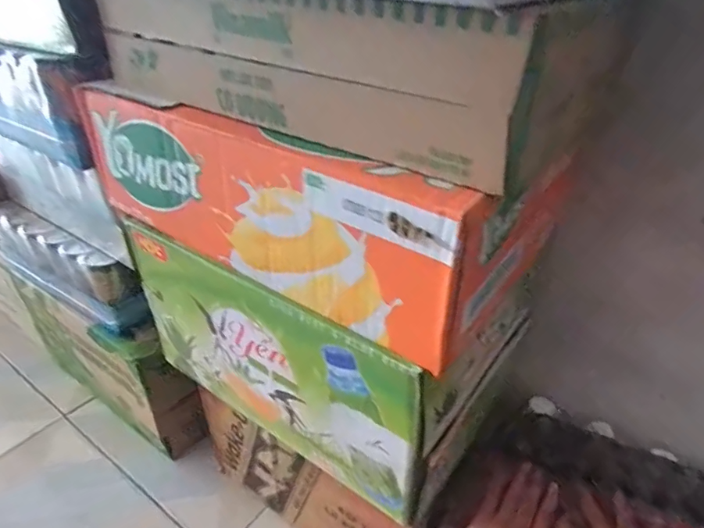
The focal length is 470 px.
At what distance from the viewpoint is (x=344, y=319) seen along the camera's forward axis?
364 millimetres

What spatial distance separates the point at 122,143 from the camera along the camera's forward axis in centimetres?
46.8

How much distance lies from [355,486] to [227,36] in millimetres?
406

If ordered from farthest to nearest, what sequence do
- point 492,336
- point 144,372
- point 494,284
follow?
point 144,372 → point 492,336 → point 494,284

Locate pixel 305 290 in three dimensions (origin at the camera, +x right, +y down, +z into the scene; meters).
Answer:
(-0.036, 0.022, 0.380)

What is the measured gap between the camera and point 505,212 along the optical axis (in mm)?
318

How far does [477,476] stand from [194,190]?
384 millimetres

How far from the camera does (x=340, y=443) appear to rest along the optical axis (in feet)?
1.45

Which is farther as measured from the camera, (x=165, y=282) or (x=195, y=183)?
(x=165, y=282)

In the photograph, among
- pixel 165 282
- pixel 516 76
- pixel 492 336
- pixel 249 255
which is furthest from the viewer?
pixel 165 282

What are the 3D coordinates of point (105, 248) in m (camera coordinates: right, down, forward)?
(-0.351, -0.022, 0.698)

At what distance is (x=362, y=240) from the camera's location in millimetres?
316

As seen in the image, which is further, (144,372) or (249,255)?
(144,372)

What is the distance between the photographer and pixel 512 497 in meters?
0.44

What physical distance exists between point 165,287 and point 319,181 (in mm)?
281

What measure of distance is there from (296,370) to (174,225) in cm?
18.8

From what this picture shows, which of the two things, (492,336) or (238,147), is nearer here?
(238,147)

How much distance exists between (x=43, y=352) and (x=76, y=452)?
0.23m

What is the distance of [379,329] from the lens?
344 mm

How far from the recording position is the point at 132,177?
47.3 cm

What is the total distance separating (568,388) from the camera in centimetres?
56.1

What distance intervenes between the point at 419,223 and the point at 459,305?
60 mm

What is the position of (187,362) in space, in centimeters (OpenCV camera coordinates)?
(-19.7, 11.9, 58.1)
